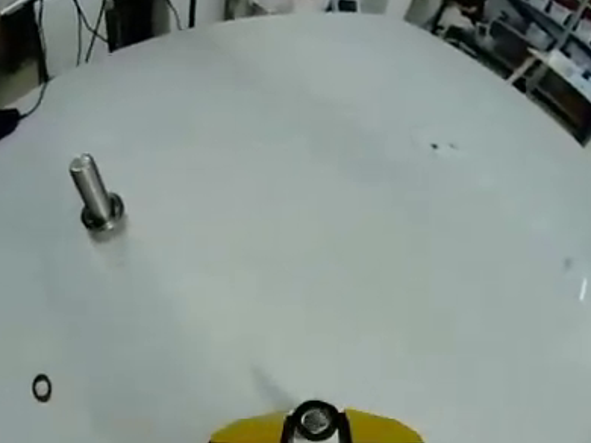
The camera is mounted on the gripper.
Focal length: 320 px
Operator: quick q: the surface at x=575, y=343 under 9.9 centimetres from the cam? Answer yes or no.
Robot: No.
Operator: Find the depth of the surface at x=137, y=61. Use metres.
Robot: 0.410 metres.
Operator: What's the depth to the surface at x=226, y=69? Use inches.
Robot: 15.8 inches.
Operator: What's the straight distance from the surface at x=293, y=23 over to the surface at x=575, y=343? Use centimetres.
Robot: 70.6 centimetres.
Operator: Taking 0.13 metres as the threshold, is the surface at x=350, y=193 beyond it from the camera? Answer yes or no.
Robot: Yes.
